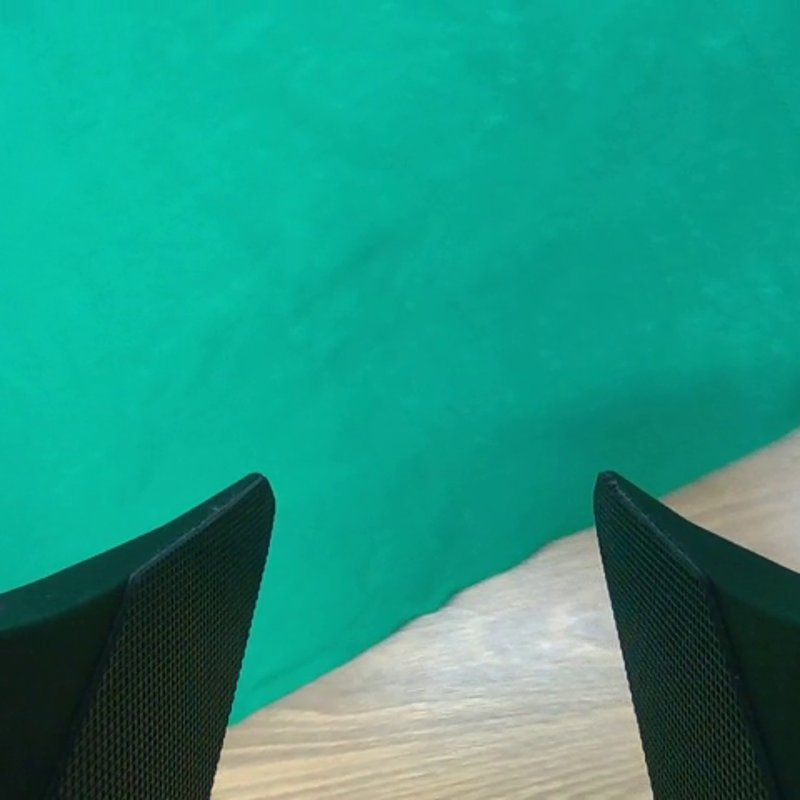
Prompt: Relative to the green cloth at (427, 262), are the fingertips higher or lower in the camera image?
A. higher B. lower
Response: B. lower

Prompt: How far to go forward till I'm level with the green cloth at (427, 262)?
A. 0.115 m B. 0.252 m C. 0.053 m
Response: A. 0.115 m

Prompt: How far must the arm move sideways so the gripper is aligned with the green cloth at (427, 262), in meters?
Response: Left: 0.004 m.

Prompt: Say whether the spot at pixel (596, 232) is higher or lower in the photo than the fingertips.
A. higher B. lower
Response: A. higher

